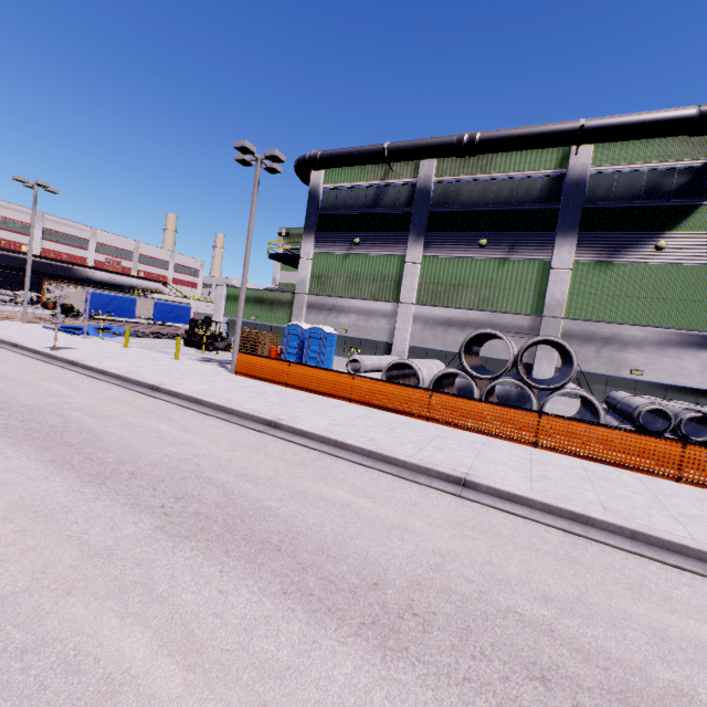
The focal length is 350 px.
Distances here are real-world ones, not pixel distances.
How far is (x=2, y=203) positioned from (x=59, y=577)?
246 ft

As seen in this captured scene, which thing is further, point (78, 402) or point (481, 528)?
point (78, 402)

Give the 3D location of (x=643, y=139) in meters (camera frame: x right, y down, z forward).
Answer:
(13.92, -10.26, 16.97)

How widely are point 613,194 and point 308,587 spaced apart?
21819 millimetres

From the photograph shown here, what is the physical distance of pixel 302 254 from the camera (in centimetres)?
2544

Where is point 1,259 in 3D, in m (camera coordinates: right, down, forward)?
(-54.03, -14.50, 54.28)

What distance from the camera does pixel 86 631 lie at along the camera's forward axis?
3080mm

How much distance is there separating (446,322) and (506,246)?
17.0 ft

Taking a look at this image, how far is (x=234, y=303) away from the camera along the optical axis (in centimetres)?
2856

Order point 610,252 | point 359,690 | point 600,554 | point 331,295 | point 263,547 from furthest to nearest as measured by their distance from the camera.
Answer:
point 331,295, point 610,252, point 600,554, point 263,547, point 359,690

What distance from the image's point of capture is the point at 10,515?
14.7 feet

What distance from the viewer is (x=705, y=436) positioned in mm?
11453

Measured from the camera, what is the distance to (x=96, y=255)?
215 ft

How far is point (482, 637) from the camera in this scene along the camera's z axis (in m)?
3.62

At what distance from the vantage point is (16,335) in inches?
737

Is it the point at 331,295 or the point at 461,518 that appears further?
the point at 331,295

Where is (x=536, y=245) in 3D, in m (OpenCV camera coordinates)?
(9.80, -5.77, 18.95)

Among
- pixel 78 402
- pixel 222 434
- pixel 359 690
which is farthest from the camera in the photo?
pixel 78 402

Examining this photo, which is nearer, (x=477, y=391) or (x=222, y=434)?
(x=222, y=434)

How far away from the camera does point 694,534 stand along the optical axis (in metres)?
6.20

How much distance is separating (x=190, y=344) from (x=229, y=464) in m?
21.9

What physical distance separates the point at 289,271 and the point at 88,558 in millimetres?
44181

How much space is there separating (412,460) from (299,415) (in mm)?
3903
